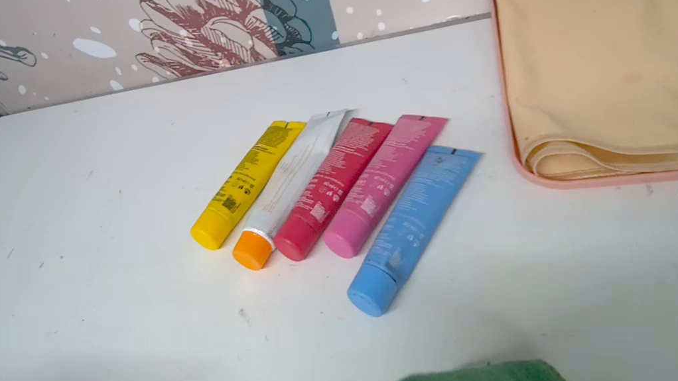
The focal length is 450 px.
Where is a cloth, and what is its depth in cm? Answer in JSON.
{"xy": [653, 40], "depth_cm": 35.2}
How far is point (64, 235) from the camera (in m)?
0.472
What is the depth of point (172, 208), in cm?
43.9
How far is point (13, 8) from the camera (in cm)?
61.1
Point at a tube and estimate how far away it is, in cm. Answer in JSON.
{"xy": [440, 175], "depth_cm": 33.9}
